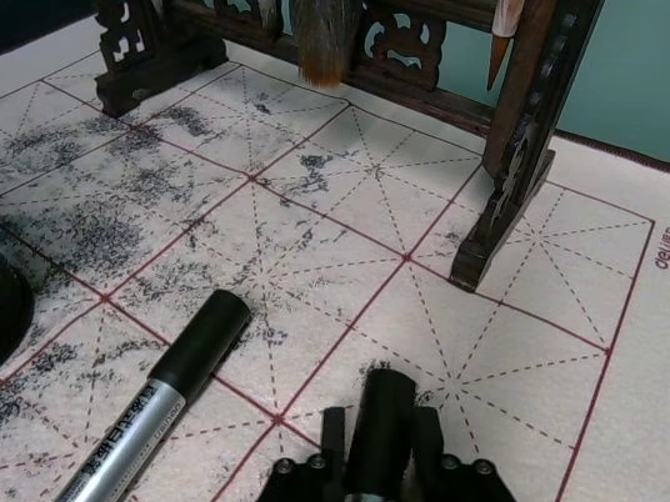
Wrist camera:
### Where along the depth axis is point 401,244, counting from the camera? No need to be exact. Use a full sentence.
The distance from the camera to point 401,244 comes out to 241 mm.

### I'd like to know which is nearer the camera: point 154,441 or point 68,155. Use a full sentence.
Out of point 154,441 and point 68,155, closest to the camera is point 154,441.

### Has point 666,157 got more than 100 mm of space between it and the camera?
Yep.

